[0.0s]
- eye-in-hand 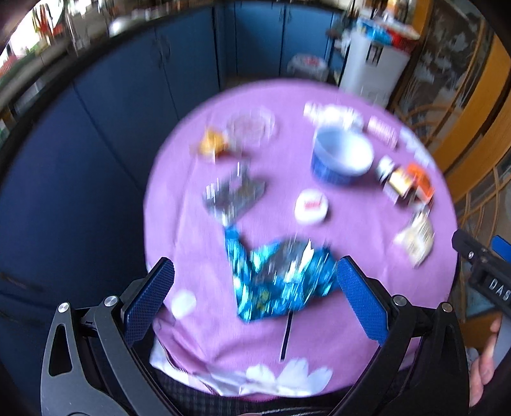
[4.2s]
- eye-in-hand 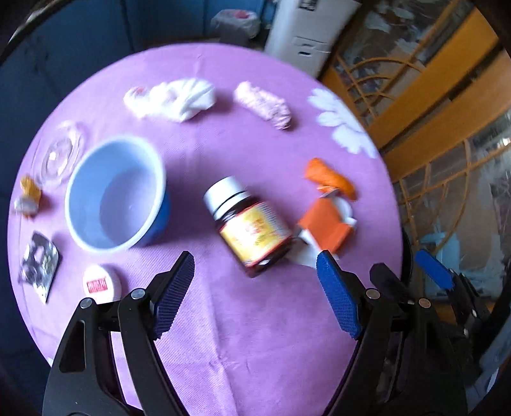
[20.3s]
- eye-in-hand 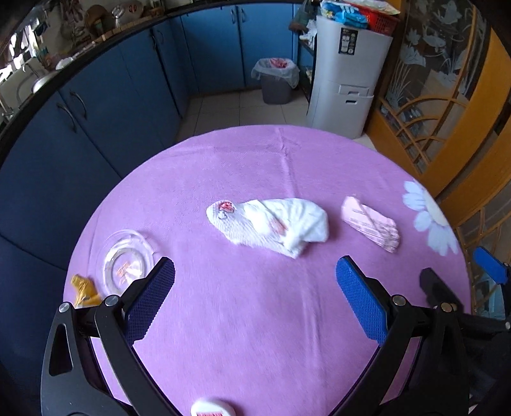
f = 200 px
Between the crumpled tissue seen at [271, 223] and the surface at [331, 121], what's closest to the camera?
crumpled tissue seen at [271, 223]
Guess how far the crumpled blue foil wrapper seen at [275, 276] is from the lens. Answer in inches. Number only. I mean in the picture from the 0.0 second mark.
7.5
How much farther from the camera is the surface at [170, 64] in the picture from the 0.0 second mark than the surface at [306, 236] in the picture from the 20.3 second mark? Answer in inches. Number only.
14.8
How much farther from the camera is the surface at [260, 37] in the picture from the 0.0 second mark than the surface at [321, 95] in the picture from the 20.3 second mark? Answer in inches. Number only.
10.1
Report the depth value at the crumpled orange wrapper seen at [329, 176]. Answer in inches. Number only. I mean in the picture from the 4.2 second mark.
6.7
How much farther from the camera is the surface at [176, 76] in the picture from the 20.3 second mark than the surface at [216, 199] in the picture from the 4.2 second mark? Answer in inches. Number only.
35.4
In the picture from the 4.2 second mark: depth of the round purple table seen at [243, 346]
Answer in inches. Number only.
5.4
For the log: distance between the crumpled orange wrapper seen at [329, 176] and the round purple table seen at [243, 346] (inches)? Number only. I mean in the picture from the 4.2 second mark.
6.6
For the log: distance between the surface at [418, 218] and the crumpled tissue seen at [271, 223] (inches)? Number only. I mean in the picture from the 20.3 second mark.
7.2
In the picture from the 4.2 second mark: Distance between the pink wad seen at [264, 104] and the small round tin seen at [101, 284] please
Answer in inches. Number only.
9.0
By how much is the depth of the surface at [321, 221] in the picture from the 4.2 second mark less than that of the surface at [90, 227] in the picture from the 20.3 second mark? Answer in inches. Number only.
2.3
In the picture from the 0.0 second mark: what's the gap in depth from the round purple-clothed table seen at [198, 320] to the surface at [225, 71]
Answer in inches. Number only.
47.1
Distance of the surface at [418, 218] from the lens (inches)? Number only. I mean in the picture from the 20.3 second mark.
7.0
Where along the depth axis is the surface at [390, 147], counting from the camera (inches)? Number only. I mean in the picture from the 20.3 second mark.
34.2
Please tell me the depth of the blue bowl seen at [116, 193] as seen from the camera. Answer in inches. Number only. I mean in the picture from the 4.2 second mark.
5.8
